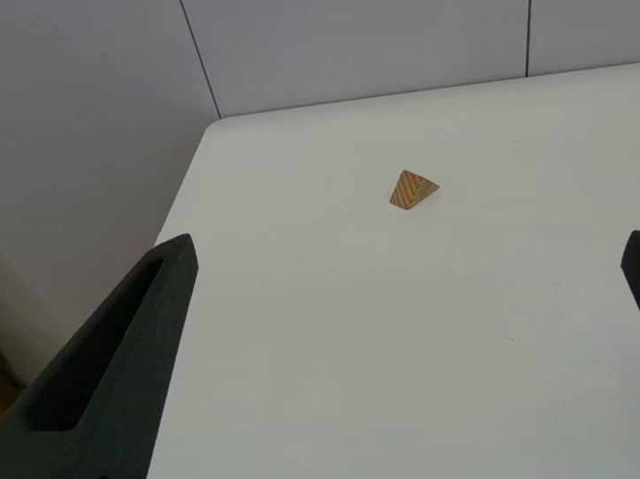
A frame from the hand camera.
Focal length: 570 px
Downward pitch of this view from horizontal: 37 degrees
